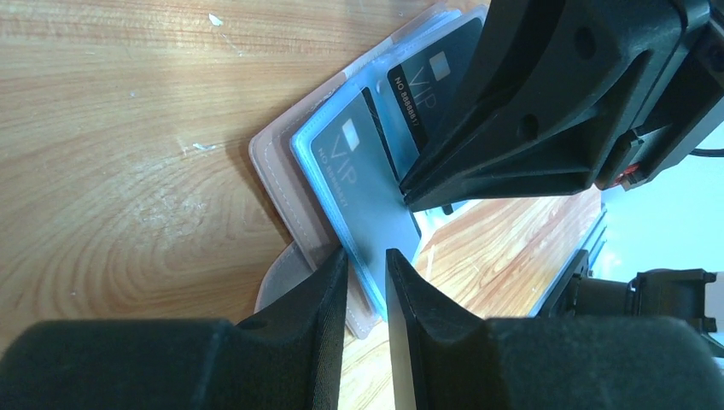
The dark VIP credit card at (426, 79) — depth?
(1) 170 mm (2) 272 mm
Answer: (1)
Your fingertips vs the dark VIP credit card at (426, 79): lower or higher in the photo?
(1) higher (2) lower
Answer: (2)
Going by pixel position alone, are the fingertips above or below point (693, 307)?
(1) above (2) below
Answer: (1)
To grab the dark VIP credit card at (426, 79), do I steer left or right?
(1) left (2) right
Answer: (2)
